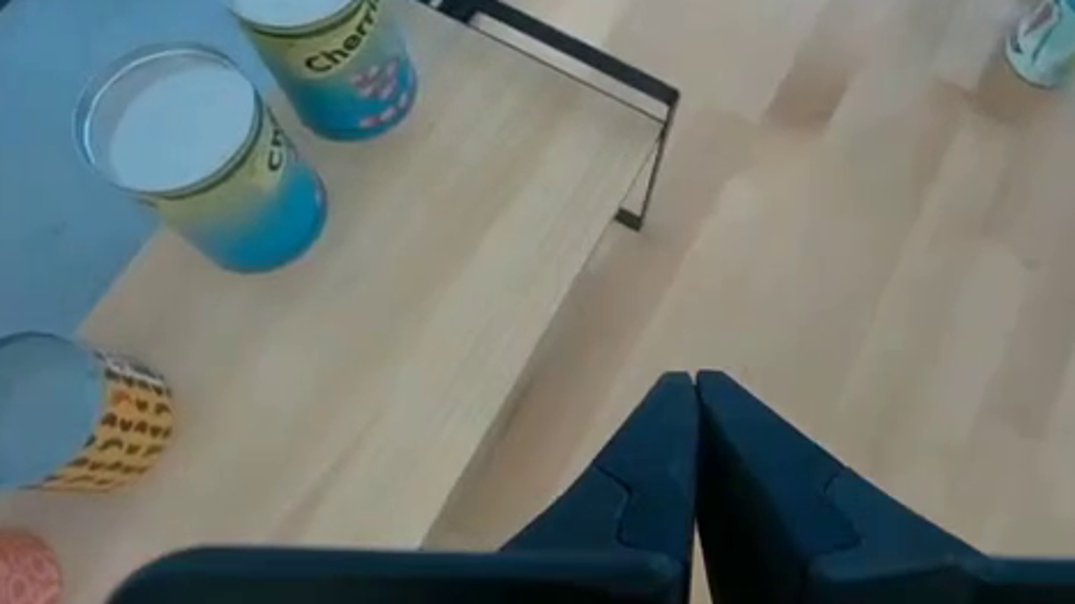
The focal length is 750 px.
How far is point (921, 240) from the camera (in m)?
0.567
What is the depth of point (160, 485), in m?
0.338
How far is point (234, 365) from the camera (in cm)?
35.8
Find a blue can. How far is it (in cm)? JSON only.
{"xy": [183, 139], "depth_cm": 29.1}
